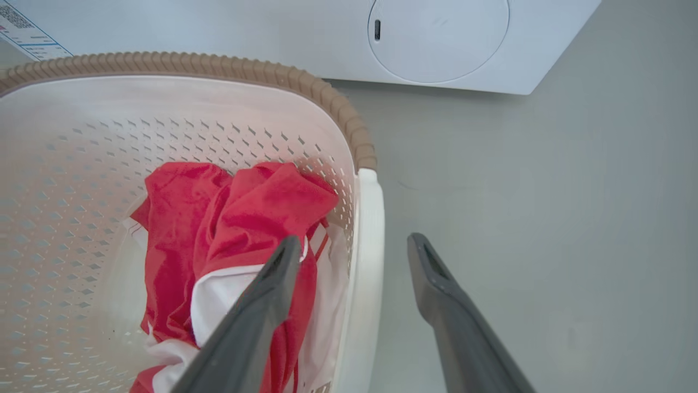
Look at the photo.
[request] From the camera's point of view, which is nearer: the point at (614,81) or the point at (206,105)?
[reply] The point at (206,105) is in front.
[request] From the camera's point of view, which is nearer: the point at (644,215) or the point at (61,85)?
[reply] The point at (61,85) is in front.
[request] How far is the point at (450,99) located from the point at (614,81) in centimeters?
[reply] 20.1cm
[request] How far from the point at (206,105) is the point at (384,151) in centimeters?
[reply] Approximately 18.6cm.
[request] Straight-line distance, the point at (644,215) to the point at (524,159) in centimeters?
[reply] 13.0cm
